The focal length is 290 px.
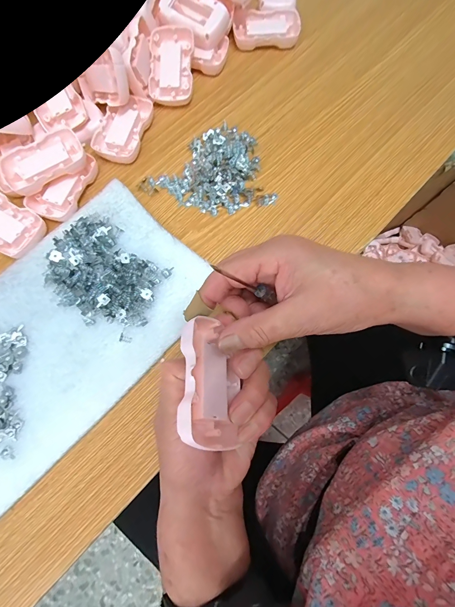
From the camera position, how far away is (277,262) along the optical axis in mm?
185

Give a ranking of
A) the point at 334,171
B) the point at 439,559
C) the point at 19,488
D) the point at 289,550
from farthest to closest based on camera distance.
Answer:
the point at 334,171, the point at 289,550, the point at 19,488, the point at 439,559

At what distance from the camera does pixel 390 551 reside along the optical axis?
0.187 metres

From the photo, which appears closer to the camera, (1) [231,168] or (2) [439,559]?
(2) [439,559]

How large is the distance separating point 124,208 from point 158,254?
70 mm

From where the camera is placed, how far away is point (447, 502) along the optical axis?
181 mm

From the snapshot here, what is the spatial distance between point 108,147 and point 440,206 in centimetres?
93.7

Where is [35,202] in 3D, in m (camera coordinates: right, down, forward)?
(-0.219, -0.115, 0.325)

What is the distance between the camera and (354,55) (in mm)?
380

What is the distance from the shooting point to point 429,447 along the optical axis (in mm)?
207

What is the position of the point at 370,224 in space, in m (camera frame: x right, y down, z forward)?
(0.161, -0.088, 0.320)

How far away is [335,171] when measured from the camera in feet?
1.104

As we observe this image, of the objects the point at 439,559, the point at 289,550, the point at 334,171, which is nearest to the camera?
the point at 439,559

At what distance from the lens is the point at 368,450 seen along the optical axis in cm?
26.0

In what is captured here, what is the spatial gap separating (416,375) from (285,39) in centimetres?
44.6

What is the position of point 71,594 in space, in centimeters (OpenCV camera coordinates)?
(-48.4, 90.5, 88.6)

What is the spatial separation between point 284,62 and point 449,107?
0.706ft

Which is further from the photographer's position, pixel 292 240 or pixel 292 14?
pixel 292 14

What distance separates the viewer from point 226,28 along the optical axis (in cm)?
37.5

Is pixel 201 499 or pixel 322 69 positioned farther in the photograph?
pixel 322 69

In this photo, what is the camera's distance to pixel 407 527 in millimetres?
188

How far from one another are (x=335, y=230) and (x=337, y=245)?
18mm

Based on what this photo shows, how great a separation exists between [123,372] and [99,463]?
8.3 cm
